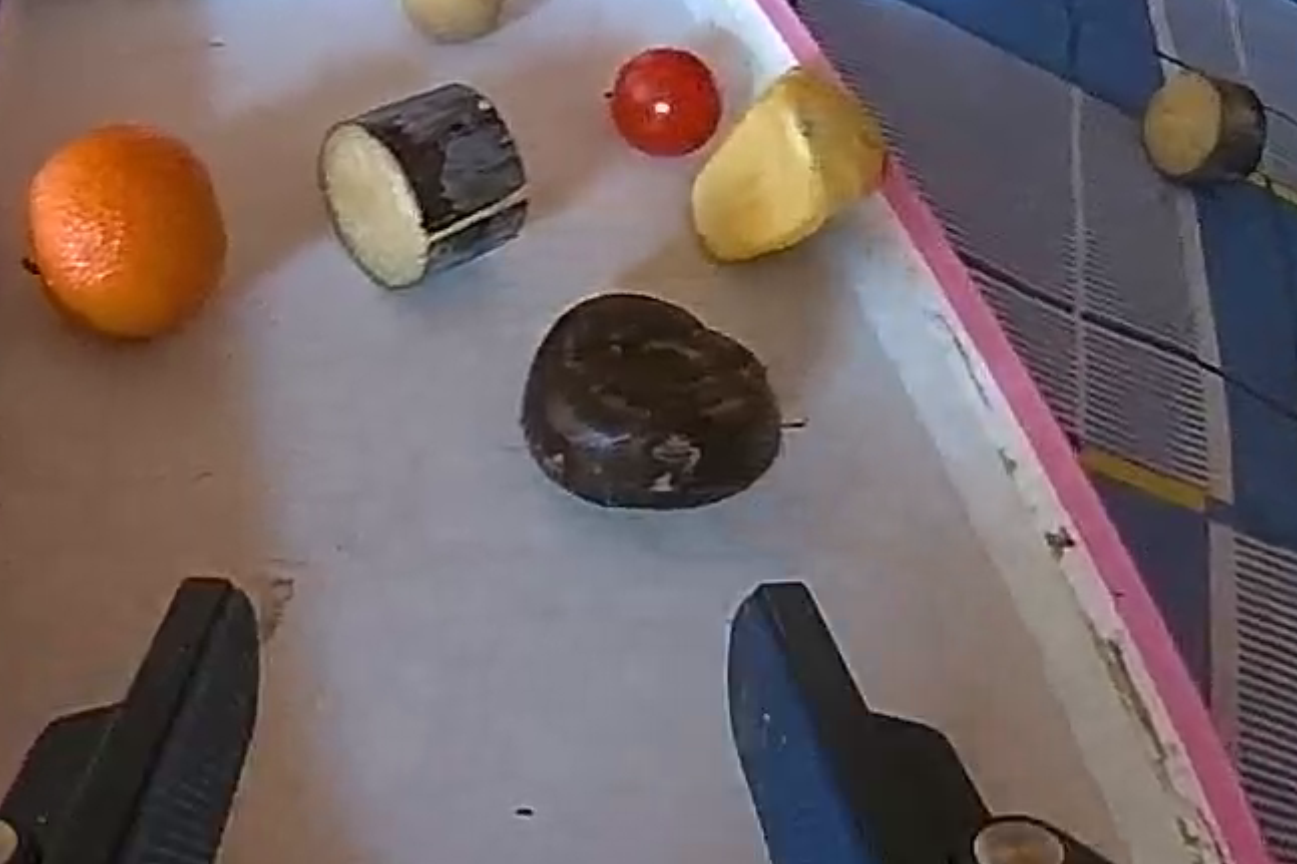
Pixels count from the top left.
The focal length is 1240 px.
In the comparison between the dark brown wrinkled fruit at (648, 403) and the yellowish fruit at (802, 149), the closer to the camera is the dark brown wrinkled fruit.
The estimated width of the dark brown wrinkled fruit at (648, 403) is 4.4 centimeters.
